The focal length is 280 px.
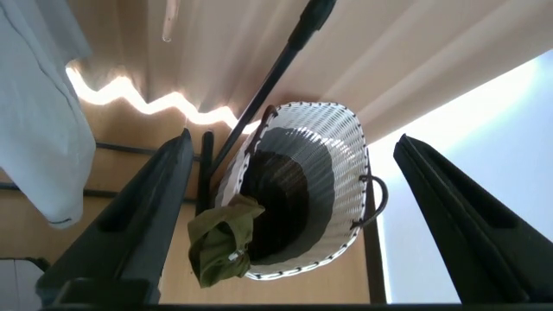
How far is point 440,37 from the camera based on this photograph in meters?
0.74

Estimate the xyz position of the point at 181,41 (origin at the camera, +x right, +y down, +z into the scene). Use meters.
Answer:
(-0.268, -0.325, 0.793)

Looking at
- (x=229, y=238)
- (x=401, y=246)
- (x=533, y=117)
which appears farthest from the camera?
(x=401, y=246)

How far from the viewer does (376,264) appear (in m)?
1.10

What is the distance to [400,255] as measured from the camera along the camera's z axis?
1020 mm

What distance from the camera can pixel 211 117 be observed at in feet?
3.40

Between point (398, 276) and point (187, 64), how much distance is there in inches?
40.77

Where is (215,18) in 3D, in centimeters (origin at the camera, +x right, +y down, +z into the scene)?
(-15.4, -35.5, 71.9)

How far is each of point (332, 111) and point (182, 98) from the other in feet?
1.73

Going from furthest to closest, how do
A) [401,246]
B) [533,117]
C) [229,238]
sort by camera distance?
[401,246]
[533,117]
[229,238]

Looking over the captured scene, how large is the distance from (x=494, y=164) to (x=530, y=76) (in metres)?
0.25

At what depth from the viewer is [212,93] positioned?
1.01 meters

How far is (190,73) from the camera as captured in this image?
0.92 metres

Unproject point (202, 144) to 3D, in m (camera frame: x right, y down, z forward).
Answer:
(-0.265, -0.042, 1.023)

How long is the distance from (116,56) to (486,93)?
1.10 m

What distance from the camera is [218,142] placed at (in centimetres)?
105.2

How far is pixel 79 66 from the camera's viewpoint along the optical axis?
819 mm

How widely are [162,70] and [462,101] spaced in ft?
3.17

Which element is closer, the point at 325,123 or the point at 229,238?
the point at 229,238

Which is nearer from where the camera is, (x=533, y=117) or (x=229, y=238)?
(x=229, y=238)

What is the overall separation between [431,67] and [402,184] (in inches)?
17.19

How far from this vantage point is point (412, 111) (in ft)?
3.30

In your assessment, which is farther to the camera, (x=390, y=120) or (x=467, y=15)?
(x=390, y=120)
